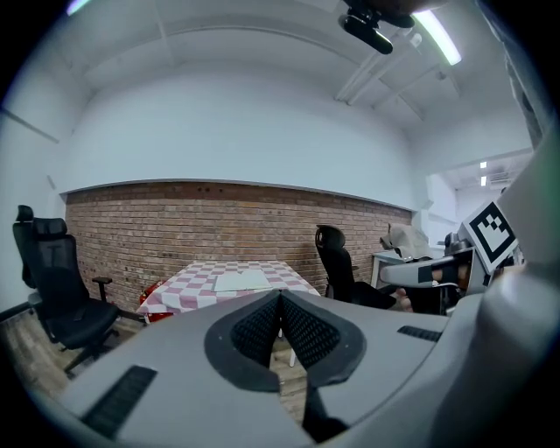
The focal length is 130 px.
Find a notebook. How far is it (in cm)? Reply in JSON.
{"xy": [251, 279], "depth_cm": 73.2}
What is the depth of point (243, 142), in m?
1.00
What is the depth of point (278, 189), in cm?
120.8
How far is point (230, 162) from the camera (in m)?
0.98
